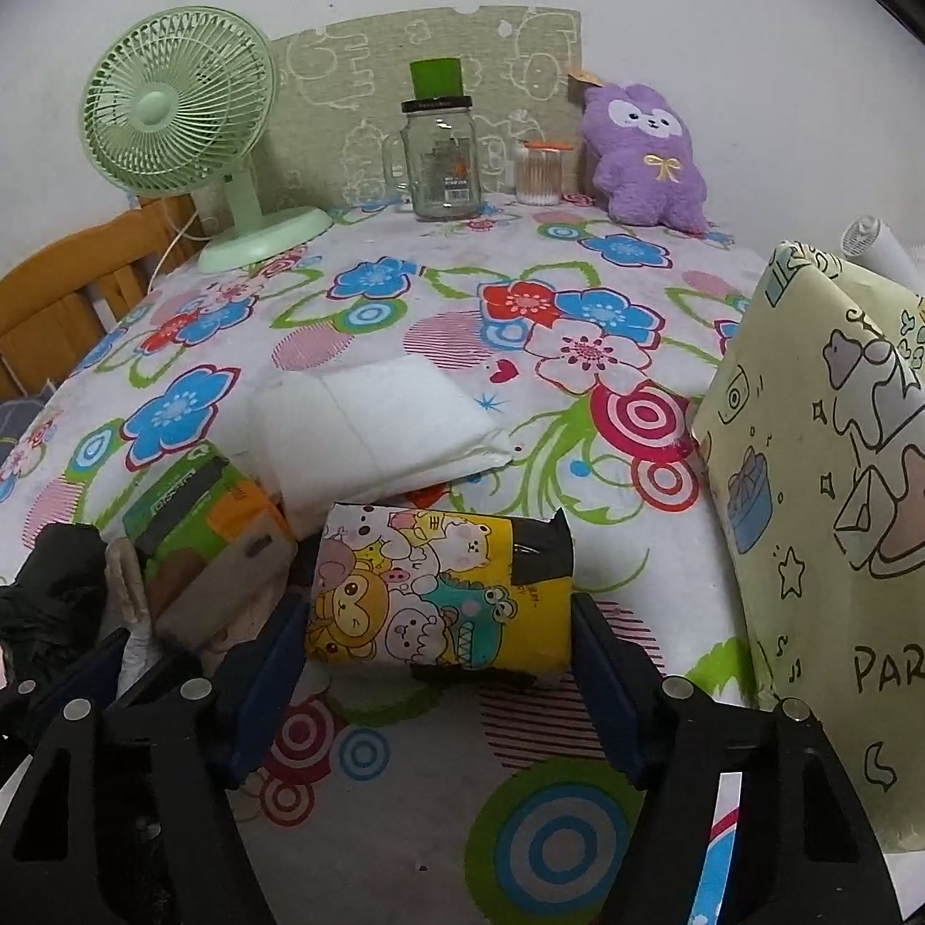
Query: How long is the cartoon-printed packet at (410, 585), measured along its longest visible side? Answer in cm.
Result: Around 6.9 cm
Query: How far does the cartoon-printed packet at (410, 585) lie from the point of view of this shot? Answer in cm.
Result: Around 11.2 cm
